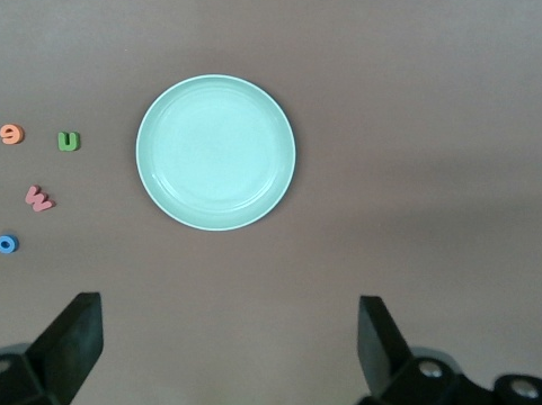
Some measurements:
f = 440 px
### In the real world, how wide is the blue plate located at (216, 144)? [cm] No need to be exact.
Roughly 20 cm.

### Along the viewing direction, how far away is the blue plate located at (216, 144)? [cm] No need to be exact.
Roughly 56 cm.

